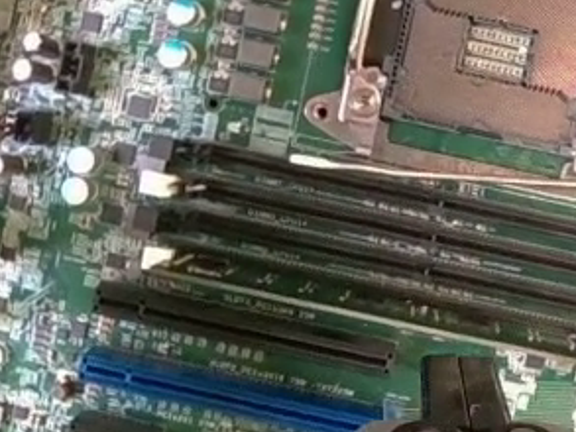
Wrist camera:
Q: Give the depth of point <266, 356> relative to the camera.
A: 0.240 m
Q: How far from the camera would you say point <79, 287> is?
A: 0.248 m
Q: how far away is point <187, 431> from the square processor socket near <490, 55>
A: 0.146 m
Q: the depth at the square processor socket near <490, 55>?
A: 0.219 m
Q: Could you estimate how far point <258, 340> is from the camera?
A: 0.230 m
